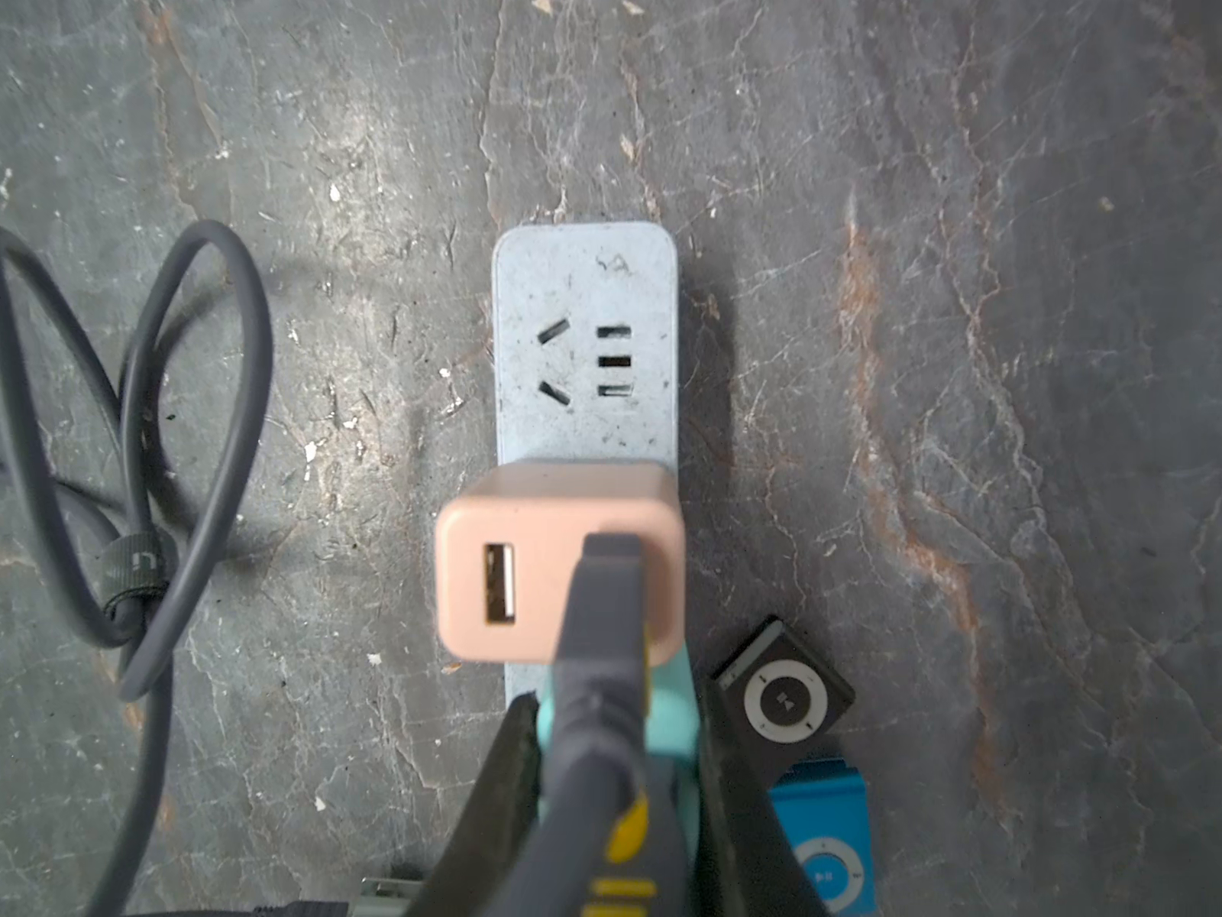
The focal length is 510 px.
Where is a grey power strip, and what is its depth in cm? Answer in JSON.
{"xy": [586, 294], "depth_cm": 12.1}
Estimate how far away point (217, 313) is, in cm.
15.5
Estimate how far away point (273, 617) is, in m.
0.16
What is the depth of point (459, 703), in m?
0.16
